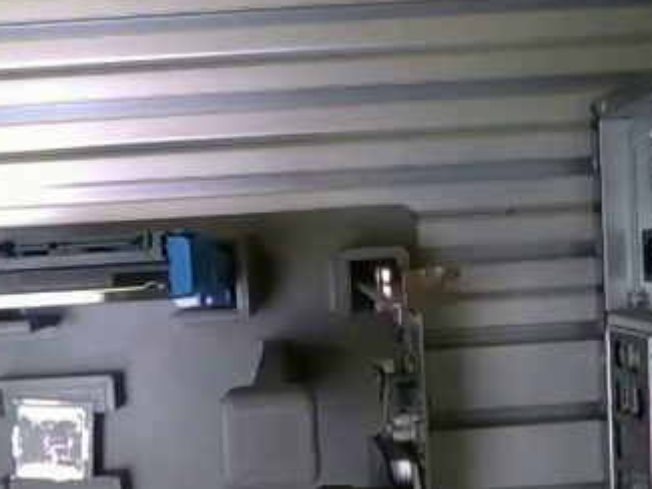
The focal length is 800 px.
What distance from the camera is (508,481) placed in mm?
381

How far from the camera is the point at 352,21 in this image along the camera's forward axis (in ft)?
1.25

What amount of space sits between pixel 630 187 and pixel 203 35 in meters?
0.21

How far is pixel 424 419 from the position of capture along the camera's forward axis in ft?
0.97

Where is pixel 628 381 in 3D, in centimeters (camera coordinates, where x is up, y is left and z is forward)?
(-6.1, -13.3, 35.1)

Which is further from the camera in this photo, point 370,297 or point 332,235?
point 332,235

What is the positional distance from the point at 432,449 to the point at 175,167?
0.599ft

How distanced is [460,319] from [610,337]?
0.07 meters

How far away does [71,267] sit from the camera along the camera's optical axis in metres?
0.22

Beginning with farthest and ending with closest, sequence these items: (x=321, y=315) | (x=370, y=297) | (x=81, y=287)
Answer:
(x=321, y=315), (x=370, y=297), (x=81, y=287)

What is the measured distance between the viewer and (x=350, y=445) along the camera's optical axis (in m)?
0.37

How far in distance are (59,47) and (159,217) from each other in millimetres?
94

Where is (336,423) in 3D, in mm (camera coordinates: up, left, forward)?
(-84, -5, 370)

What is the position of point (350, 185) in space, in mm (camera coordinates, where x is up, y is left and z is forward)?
(28, -11, 379)

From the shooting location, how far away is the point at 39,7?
0.37m

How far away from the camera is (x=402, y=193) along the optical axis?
38.0 cm

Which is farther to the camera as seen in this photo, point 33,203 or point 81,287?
point 33,203

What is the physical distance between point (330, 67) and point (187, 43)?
0.225 ft

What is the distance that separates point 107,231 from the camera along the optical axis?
1.221ft

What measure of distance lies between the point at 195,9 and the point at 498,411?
0.790ft

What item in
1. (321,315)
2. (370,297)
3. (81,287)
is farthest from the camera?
(321,315)

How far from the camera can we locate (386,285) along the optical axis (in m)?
0.31
